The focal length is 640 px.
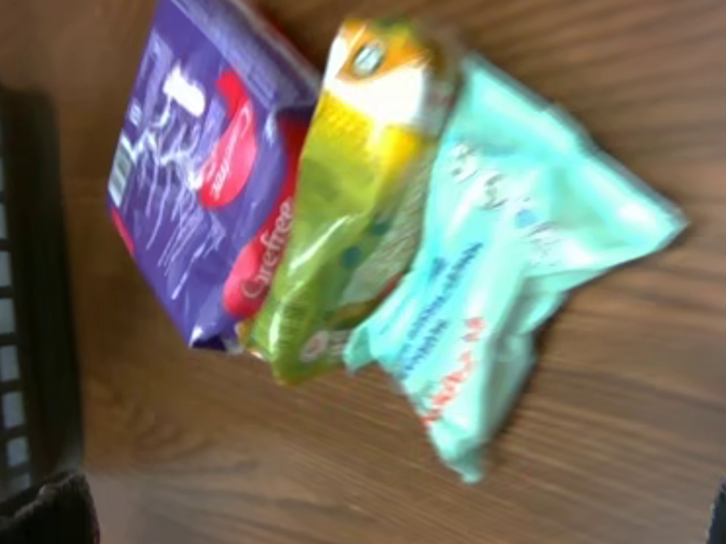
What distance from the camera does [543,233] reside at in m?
0.187

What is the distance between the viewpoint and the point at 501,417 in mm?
226

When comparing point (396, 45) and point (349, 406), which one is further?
point (349, 406)

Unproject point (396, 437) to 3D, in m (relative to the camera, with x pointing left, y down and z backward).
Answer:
(-0.015, 0.073, -0.280)

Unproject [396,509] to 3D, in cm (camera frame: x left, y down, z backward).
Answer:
(-1.5, 10.7, -28.4)

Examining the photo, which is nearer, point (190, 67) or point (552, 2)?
point (552, 2)

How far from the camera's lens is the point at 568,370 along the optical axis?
0.715ft

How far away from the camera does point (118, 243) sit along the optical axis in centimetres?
46.2

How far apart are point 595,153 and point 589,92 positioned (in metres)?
0.020

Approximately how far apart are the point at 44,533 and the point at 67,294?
0.493 m

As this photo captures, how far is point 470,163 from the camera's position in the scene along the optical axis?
0.200 m

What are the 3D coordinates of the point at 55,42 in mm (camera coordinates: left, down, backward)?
(242, -182, -514)

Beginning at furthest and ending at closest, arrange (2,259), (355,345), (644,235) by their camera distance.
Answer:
(2,259)
(355,345)
(644,235)

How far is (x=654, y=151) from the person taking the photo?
0.628 ft

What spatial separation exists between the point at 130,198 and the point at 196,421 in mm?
159

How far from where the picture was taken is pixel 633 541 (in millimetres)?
205

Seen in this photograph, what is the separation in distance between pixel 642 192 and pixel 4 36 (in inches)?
24.18

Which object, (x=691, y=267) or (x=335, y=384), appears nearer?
(x=691, y=267)

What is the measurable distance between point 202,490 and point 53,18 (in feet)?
1.255

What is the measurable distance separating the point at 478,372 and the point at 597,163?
7.6 cm

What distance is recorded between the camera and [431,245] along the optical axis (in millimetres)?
217

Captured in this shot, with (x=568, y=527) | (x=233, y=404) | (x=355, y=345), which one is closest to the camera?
(x=568, y=527)

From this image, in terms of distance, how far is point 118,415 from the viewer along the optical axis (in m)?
0.487
